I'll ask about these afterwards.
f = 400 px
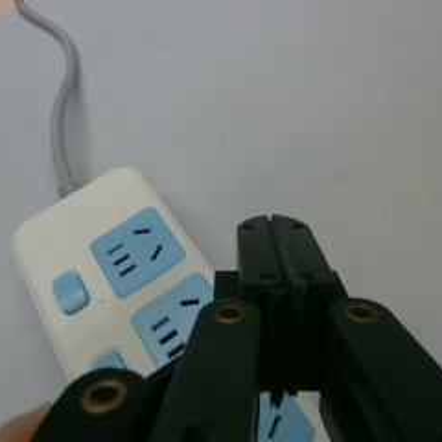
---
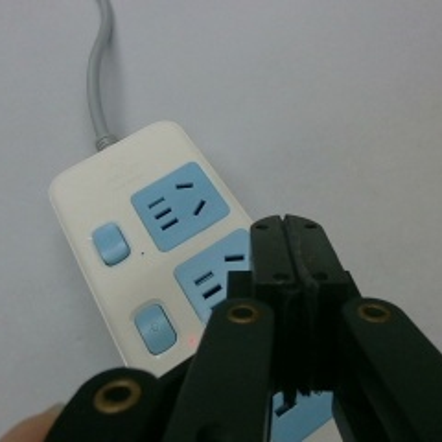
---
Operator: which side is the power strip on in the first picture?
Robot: left
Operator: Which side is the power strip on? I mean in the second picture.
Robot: left
